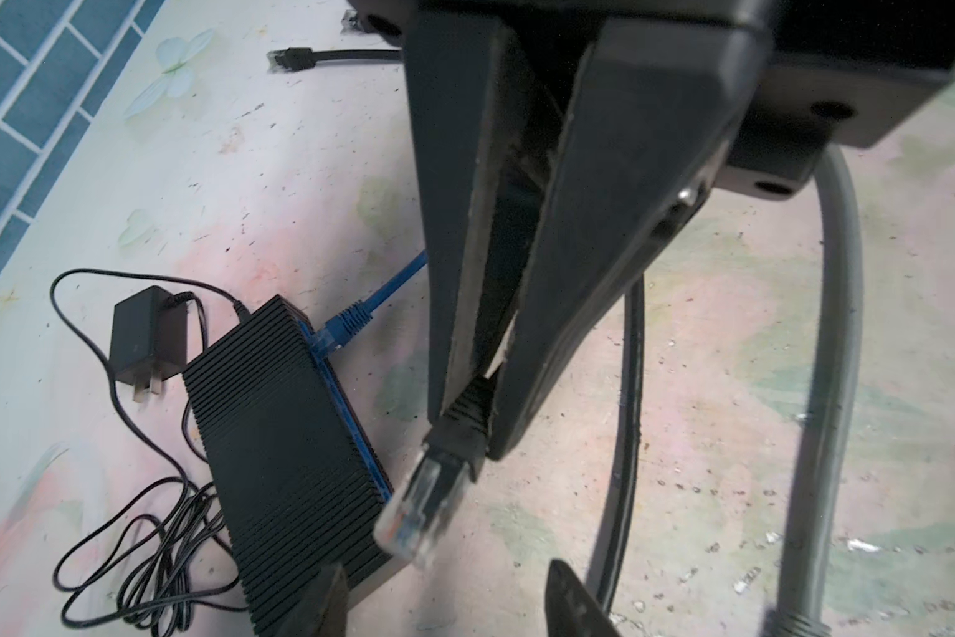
the black plug located at x=148, y=341 L-R distance from jaws = left by 17 cm
the black plug located at x=148, y=341 depth (from camera) = 25 cm
